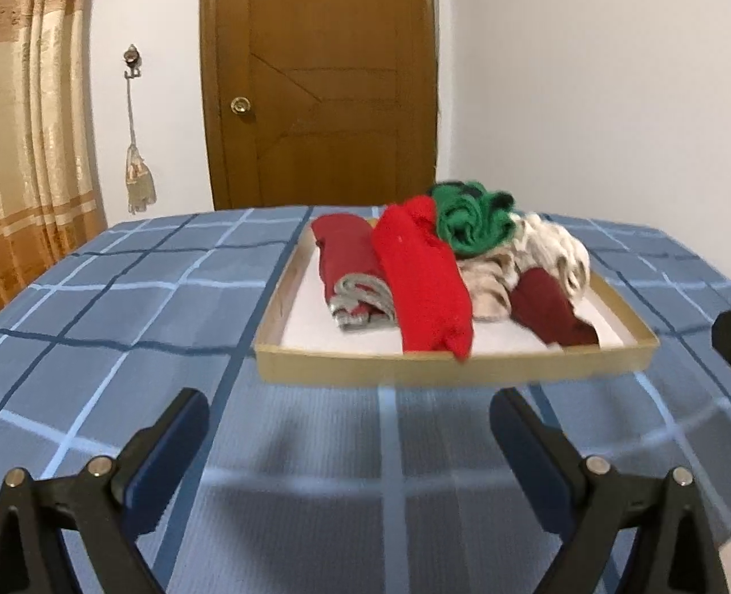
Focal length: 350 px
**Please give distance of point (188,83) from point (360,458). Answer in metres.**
Somewhere around 1.224 m.

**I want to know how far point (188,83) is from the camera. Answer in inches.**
Approximately 35.2 in.

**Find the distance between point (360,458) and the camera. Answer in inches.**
Approximately 6.7 in.

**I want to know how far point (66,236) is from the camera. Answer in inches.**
It's roughly 31.9 in from the lens.

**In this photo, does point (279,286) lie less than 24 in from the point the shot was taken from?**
Yep.

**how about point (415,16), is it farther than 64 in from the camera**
Nope.

